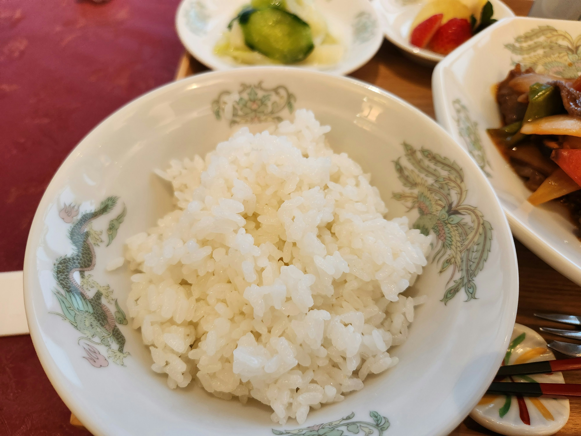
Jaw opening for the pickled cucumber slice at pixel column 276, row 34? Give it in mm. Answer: 27 millimeters
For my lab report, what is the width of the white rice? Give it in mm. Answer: 86 millimeters
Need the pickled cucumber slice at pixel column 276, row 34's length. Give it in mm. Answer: 44 millimeters
